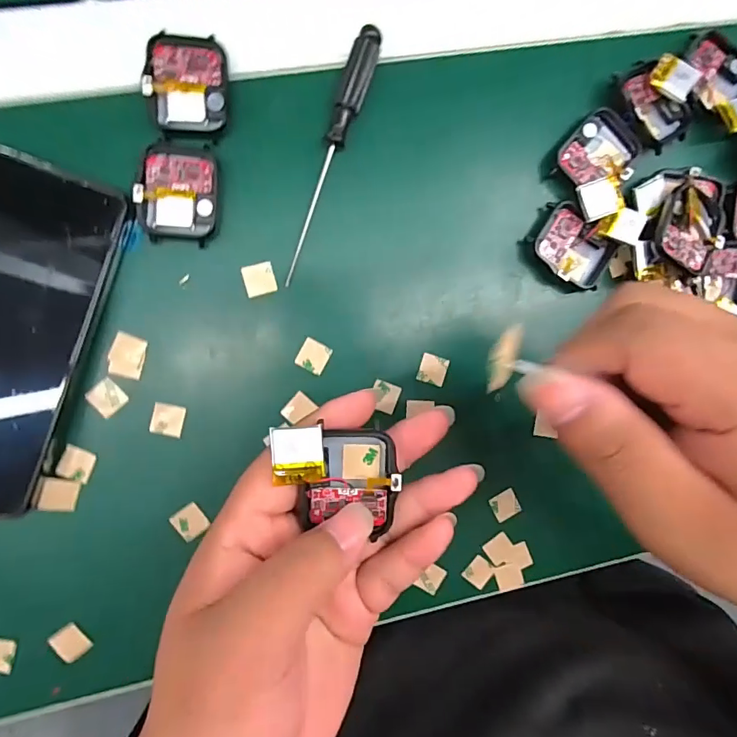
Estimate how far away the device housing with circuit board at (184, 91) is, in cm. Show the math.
Edges: (184, 35), (184, 135)
Real size ≈ 4.8 cm
Apparent size = 135 - 35 = 100 px
Focal length ≈ 470 px
Depth = focal length × real size / apparent size = 470 × 4.8 / 100 = 22.6 cm
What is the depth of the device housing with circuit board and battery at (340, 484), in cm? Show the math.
Edges: (273, 481), (402, 481)
Real size ≈ 5.1 cm
Apparent size = 402 - 273 = 129 px
Depth = focal length × real size / apparent size = 470 × 5.1 / 129 = 18.6 cm
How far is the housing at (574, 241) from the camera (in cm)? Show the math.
Edges: (544, 222), (601, 275)
Real size ≈ 4.3 cm
Apparent size = √((601 - 544)² + (275 - 222)²) = 78 px
Depth = focal length × real size / apparent size = 470 × 4.3 / 78 = 25.9 cm
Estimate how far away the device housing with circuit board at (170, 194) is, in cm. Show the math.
Edges: (174, 143), (174, 238)
Real size ≈ 4.6 cm
Apparent size = 238 - 143 = 95 px
Depth = focal length × real size / apparent size = 470 × 4.6 / 95 = 22.8 cm
